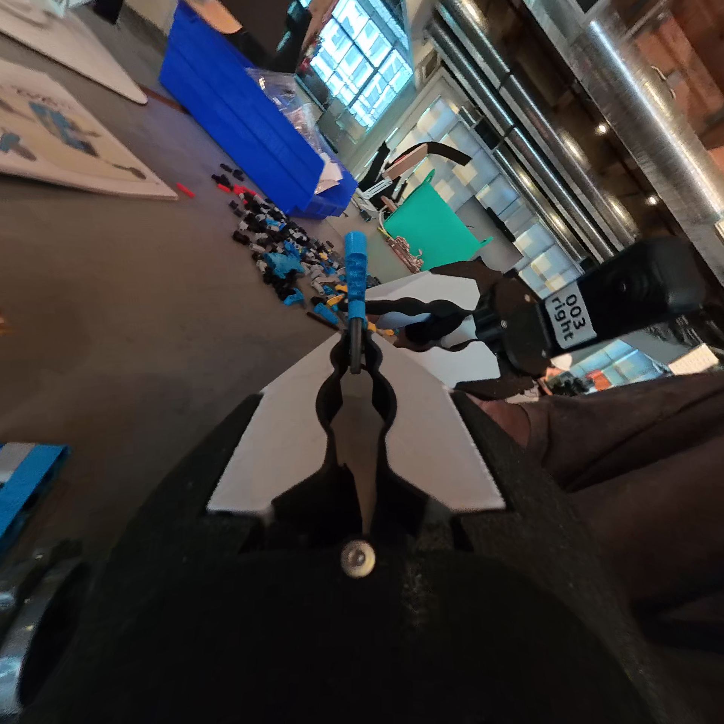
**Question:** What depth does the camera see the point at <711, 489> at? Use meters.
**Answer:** 0.235 m

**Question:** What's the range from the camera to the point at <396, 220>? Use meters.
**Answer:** 1.366 m

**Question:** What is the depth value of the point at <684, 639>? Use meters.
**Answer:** 0.197 m

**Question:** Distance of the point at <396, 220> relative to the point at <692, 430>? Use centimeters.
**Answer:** 129.7 cm

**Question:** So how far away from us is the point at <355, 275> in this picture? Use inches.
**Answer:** 4.8 in

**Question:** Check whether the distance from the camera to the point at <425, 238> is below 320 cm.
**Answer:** yes

